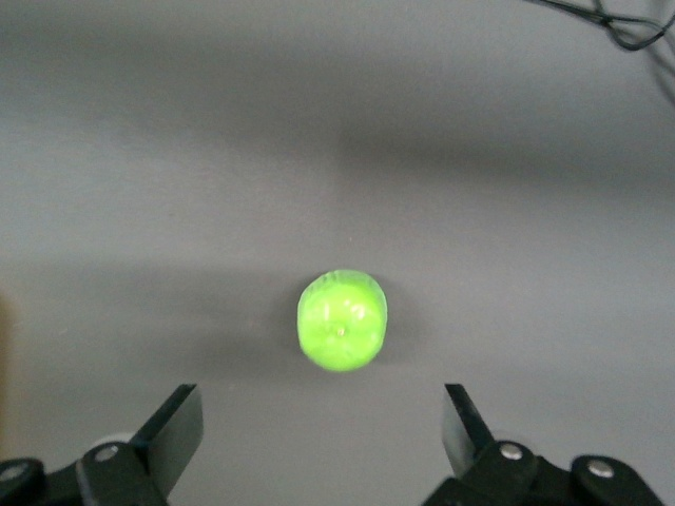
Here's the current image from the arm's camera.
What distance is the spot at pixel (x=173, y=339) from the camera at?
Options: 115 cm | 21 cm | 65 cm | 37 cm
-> 37 cm
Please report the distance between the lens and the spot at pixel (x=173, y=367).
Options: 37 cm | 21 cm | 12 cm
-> 37 cm
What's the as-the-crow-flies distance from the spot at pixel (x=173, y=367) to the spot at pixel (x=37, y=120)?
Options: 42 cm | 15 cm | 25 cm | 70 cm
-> 25 cm
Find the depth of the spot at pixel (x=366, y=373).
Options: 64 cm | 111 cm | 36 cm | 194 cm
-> 36 cm
